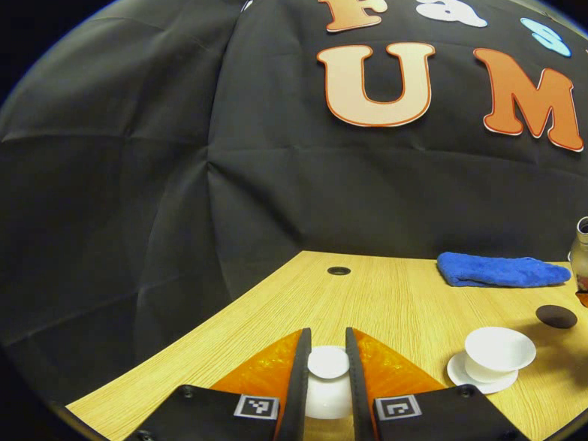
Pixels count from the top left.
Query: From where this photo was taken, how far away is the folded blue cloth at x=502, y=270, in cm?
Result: 38.1 centimeters
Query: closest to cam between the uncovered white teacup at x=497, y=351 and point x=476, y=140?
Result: the uncovered white teacup at x=497, y=351
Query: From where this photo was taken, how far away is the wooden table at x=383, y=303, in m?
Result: 0.382 meters
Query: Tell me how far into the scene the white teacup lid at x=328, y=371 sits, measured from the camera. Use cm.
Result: 9.2 centimeters
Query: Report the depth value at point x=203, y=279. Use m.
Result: 0.630 meters
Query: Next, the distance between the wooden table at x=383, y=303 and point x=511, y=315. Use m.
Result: 0.244 meters
